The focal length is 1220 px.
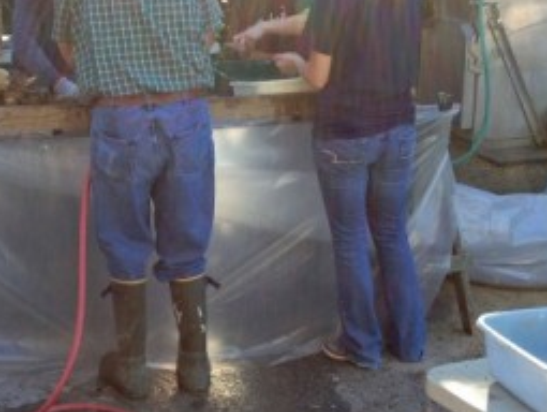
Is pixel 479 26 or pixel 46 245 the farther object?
pixel 479 26

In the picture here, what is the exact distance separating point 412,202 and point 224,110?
3.36 ft

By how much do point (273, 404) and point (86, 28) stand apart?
5.30 feet

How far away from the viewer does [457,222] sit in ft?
18.7

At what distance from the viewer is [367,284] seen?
16.3 ft

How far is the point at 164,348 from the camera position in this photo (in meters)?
5.05

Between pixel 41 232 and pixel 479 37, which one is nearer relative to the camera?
pixel 41 232

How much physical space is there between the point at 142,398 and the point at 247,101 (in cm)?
124

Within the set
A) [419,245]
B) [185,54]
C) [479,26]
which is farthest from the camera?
[479,26]

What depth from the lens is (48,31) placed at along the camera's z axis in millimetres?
4807

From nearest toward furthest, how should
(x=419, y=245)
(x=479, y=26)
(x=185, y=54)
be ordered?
(x=185, y=54) < (x=419, y=245) < (x=479, y=26)

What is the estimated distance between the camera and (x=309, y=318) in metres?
5.29

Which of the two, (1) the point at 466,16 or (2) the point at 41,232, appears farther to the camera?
(1) the point at 466,16

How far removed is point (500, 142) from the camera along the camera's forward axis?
832 cm

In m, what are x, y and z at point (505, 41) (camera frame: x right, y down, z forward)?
(1.48, -1.05, 8.07)

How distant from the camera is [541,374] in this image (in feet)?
8.92

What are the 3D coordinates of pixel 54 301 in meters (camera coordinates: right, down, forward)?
(-0.86, 0.38, 4.75)

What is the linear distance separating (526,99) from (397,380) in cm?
380

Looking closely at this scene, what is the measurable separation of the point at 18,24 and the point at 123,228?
0.97 m

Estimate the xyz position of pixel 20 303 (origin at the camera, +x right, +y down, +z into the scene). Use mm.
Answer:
(-984, 380, 4675)

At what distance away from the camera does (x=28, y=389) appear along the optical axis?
467 cm

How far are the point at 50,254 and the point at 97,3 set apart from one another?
40.6 inches

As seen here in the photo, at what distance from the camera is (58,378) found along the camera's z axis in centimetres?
477
